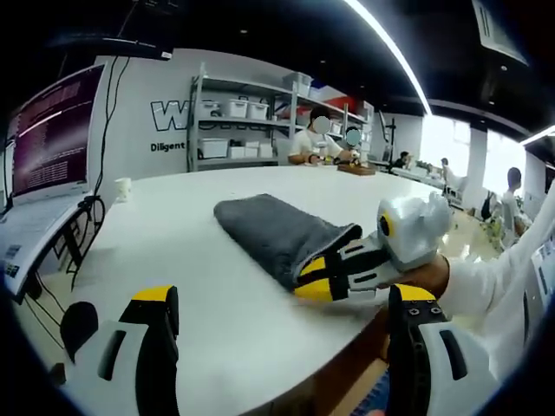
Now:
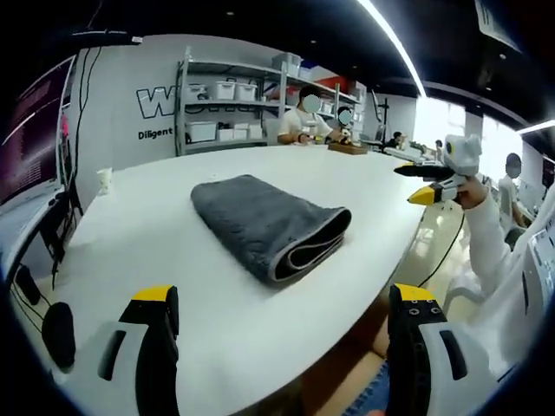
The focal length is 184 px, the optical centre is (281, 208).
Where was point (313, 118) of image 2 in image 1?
[323, 139]
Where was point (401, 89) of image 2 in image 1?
[407, 108]
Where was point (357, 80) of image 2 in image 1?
[365, 99]
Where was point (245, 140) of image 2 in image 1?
[256, 159]
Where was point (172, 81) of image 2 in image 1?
[186, 96]
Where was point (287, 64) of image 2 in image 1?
[298, 84]
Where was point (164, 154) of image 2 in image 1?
[175, 168]
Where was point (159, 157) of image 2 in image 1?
[172, 170]
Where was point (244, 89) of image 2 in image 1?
[256, 108]
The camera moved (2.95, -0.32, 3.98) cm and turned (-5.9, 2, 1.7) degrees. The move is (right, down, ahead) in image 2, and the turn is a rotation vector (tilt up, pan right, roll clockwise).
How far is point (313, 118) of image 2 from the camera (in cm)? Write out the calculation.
In image 1: (323, 139)
Lens distortion: too large to triangulate
Estimated depth ~ 171.2 cm
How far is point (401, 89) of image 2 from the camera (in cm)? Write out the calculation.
In image 1: (407, 108)
Lens distortion: too large to triangulate
Estimated depth ~ 412.0 cm
